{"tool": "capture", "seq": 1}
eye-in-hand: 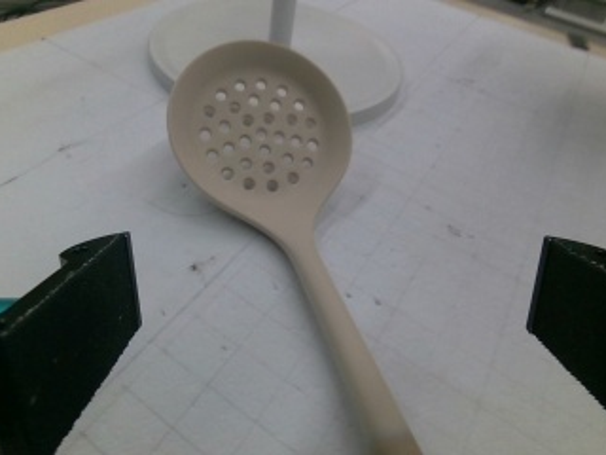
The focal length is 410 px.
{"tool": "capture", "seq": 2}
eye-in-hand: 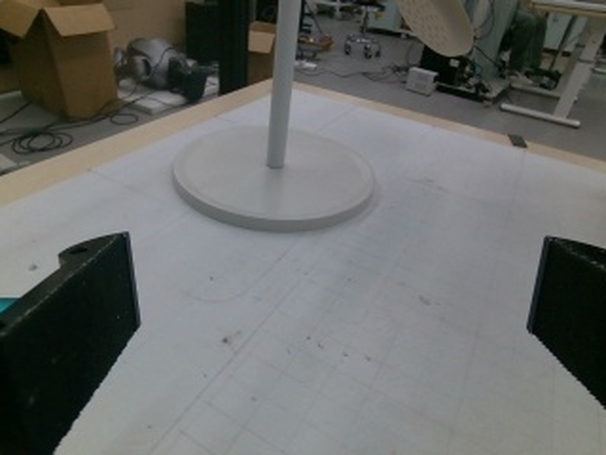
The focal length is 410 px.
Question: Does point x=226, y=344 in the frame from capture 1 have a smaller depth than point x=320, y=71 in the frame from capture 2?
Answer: yes

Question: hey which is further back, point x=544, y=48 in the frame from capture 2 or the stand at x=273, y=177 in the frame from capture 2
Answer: point x=544, y=48 in the frame from capture 2

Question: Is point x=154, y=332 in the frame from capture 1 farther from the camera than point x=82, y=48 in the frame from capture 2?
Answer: no

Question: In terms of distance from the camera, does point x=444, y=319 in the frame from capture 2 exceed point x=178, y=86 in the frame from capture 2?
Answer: no

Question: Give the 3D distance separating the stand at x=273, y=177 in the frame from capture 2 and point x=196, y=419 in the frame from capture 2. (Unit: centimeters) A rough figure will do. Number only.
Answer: 25

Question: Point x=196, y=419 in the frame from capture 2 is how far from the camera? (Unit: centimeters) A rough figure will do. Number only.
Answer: 21

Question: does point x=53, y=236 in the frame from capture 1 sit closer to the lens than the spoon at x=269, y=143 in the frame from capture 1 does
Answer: yes

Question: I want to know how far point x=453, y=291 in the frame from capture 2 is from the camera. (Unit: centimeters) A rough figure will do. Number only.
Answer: 32

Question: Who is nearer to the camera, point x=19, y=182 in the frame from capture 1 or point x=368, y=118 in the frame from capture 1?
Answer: point x=19, y=182 in the frame from capture 1

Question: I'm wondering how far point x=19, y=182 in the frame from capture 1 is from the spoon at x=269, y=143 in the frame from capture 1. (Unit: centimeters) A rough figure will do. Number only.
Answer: 14

